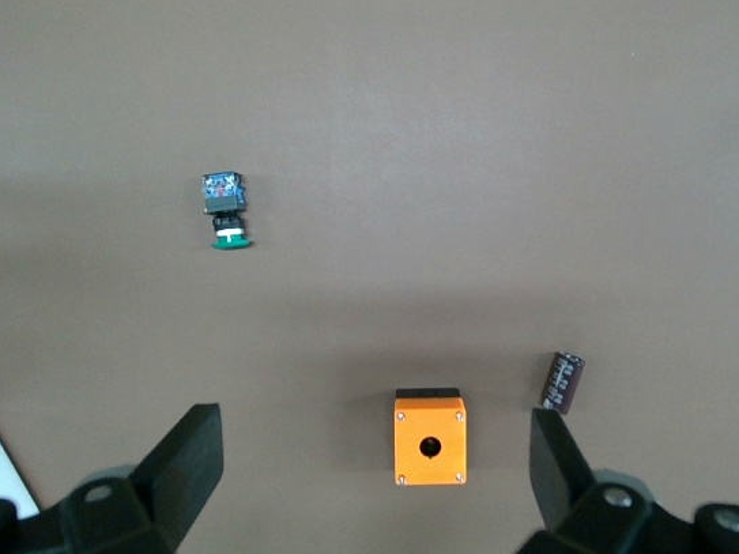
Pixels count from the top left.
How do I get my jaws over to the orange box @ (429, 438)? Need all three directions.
right 2.8cm, down 20.1cm, forward 36.0cm
